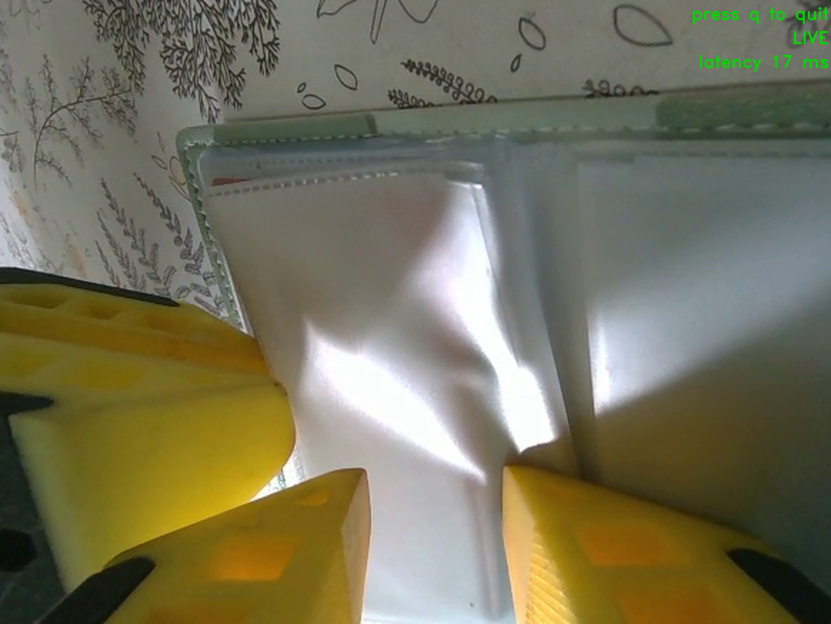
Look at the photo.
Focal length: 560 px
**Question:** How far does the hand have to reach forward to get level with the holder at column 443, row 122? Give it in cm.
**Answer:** 1.1 centimeters

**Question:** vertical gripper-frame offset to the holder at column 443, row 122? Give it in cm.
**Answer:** up: 5.9 centimeters

